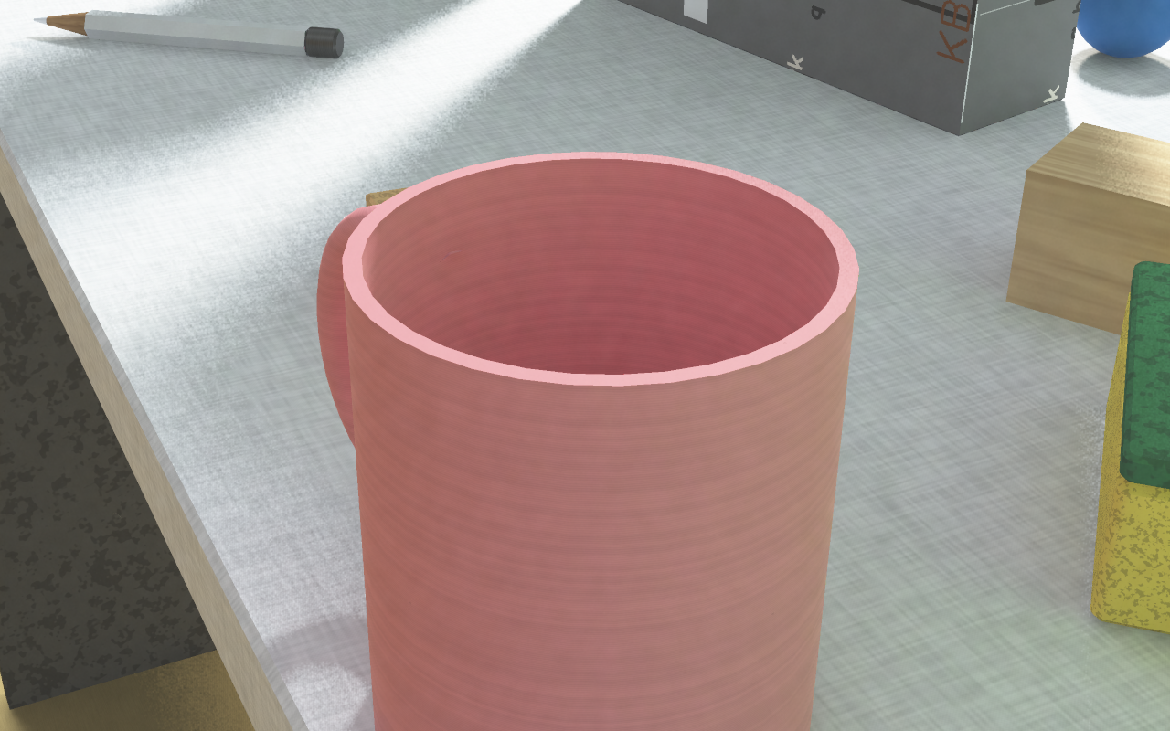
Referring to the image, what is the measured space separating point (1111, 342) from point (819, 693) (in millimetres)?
162

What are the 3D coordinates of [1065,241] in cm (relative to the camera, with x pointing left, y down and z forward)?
(-12.3, -3.2, 42.5)

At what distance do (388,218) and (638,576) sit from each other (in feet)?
0.242

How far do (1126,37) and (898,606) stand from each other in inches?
12.99

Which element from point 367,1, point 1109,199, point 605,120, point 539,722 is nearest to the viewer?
point 539,722

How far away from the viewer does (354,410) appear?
26.2 cm

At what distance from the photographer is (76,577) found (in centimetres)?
122.0

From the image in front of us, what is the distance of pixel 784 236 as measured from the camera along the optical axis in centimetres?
28.1

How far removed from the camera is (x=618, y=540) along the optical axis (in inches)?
9.41

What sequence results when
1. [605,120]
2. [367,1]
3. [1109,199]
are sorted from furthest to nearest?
[367,1] > [605,120] > [1109,199]

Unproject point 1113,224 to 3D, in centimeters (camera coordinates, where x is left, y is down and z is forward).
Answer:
(-13.2, -3.5, 41.5)

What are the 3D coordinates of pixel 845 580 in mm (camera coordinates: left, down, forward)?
(-53, 44, 338)

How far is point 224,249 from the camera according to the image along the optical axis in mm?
463

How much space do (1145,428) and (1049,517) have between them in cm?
4.8

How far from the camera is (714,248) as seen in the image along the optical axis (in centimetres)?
29.4

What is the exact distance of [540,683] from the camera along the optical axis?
254mm

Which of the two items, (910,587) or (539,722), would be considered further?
(910,587)

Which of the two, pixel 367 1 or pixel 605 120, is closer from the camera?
pixel 605 120

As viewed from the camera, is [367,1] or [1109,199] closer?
[1109,199]

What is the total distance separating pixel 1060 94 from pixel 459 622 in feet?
1.259

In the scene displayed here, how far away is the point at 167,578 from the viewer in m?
1.257

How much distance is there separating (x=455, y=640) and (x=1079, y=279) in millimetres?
234

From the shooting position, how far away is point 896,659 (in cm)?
31.7
